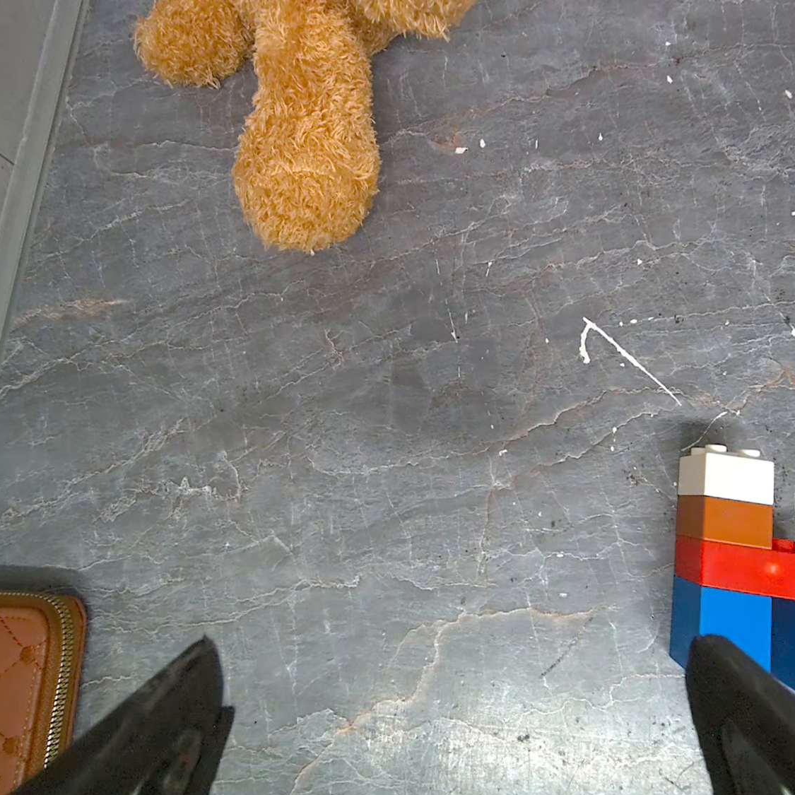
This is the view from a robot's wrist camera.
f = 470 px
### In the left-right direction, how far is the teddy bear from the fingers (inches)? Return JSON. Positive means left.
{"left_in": 2.9}

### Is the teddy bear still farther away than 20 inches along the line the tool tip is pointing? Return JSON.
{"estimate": false}

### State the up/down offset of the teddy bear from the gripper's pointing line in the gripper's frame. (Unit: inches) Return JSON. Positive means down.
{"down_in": -3.3}

